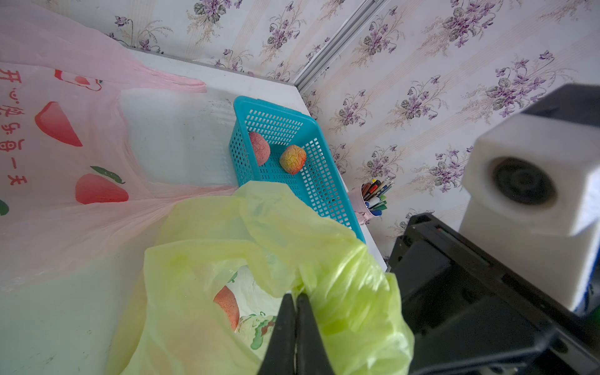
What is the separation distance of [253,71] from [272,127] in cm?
28.9

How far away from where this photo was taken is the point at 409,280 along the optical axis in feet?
0.378

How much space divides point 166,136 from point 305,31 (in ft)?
1.706

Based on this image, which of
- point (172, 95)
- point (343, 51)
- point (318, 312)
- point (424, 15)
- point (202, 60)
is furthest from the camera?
point (343, 51)

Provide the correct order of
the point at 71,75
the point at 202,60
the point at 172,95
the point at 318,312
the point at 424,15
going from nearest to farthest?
1. the point at 318,312
2. the point at 71,75
3. the point at 172,95
4. the point at 202,60
5. the point at 424,15

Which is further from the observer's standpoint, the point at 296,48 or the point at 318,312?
the point at 296,48

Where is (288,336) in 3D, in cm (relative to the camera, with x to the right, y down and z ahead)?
(-0.3, 4.7, 6.9)

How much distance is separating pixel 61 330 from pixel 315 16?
0.781m

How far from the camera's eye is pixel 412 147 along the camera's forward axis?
0.693 metres

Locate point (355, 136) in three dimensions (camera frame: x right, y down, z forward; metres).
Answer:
(0.222, -0.172, 0.790)

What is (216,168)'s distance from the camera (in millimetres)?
422

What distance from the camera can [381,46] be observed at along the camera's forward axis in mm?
678

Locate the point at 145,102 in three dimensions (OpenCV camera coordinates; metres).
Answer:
(-0.272, -0.138, 0.378)

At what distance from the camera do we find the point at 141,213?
1.005 ft

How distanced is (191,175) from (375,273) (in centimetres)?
36.6

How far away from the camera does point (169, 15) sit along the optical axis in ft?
1.374

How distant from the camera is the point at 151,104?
38.6 cm

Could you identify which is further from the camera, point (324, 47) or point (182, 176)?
point (324, 47)

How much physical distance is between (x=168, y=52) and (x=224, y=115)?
0.176m

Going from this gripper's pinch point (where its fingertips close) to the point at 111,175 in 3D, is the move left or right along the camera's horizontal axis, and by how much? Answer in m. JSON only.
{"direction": "left", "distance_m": 0.264}

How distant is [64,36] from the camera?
1.098 ft

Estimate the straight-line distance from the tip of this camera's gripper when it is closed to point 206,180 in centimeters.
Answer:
35.2

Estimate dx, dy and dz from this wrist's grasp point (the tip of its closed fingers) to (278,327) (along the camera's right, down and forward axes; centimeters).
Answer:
(-0.6, -0.4, -2.2)

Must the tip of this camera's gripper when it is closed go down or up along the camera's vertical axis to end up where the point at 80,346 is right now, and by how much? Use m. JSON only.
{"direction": "down", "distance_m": 0.110}

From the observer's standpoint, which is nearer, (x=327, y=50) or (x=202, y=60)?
(x=202, y=60)

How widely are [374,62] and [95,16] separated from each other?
0.703 meters

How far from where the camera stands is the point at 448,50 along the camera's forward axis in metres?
0.588
